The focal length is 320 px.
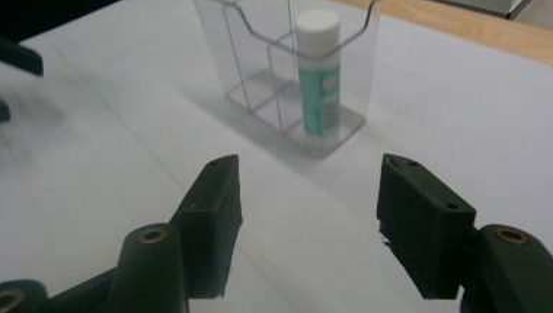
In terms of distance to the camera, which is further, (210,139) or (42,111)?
(42,111)

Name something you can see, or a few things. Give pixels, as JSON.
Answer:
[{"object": "clear plastic organiser", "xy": [251, 56]}]

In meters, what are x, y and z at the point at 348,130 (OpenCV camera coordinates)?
(0.055, -0.020, 0.242)

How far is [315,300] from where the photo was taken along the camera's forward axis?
17.2 cm

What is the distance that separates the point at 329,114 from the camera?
8.47 inches

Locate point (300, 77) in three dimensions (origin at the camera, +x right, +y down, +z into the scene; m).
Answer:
(0.015, -0.049, 0.198)

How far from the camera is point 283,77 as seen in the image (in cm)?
21.1

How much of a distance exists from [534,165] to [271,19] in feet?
0.703

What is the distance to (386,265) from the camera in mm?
179

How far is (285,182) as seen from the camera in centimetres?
22.8

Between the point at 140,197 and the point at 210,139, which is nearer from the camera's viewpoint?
the point at 140,197

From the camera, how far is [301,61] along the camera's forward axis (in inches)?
7.36

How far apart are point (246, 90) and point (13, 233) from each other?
0.202 meters

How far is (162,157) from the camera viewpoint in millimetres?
263

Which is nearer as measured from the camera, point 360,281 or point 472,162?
point 360,281

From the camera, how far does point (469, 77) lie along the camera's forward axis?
0.278 m

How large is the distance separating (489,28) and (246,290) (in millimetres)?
392

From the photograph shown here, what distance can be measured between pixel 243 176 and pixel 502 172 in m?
0.179
